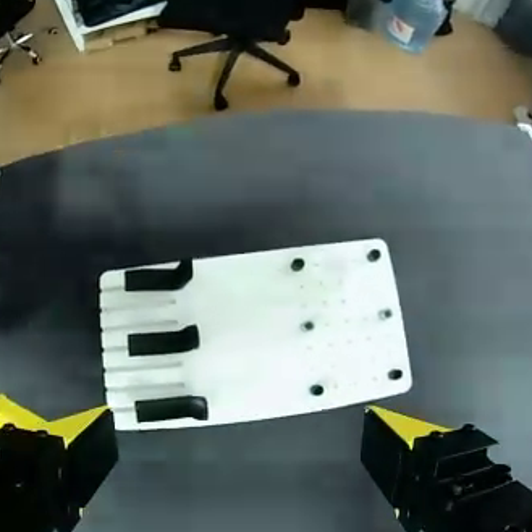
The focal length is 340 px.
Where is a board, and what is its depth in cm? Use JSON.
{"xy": [287, 324], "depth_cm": 31.9}
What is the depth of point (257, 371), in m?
0.310
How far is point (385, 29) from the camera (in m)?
1.344
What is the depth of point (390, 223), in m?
0.349
